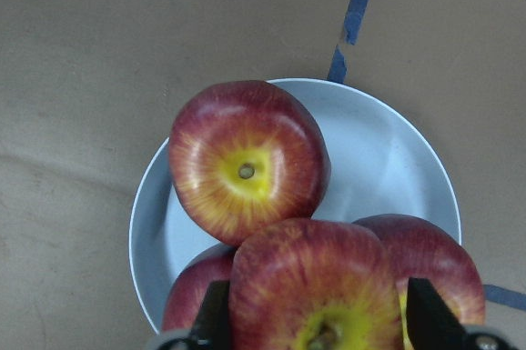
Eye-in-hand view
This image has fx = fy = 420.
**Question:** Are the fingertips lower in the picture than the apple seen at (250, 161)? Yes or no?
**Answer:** yes

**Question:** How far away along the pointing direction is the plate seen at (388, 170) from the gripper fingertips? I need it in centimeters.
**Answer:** 8.5

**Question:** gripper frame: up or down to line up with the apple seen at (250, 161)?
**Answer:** up

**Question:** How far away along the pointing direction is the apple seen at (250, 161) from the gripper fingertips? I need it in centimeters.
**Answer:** 2.3

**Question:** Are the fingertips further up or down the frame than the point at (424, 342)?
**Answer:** up

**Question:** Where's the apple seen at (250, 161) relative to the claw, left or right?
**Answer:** left

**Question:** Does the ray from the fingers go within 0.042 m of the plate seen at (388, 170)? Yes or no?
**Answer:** no

